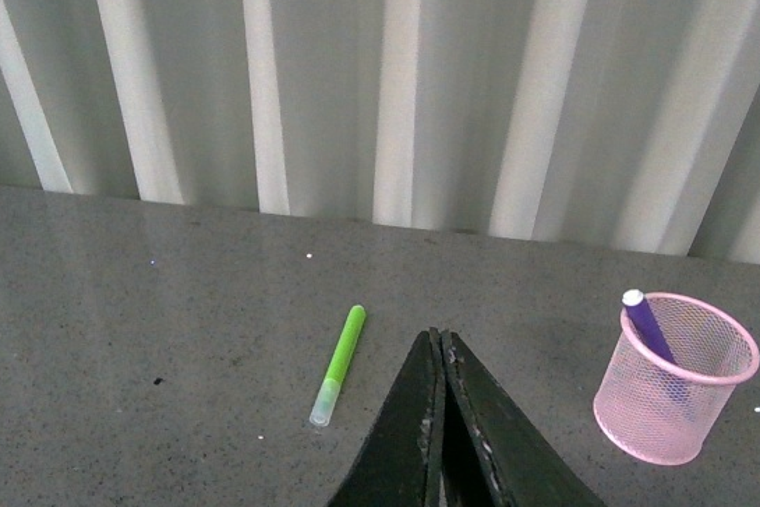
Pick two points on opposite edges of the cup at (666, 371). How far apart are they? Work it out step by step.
Physical size ≈ 12.5 cm
Edge pixels: (616, 443), (712, 307)
Apparent size = √((712 − 616)² + (443 − 307)²) = 166 px
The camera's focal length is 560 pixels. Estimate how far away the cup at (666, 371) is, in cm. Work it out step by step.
Depth = focal length × physical size ÷ apparent size = 560 × 12.5 ÷ 166 = 42.2 cm
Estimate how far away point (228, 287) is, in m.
0.570
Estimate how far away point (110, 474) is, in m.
0.380
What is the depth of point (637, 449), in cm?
40.9
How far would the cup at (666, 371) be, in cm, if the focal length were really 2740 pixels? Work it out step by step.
Depth = focal length × physical size ÷ apparent size = 2740 × 12.5 ÷ 166 = 206.3 cm
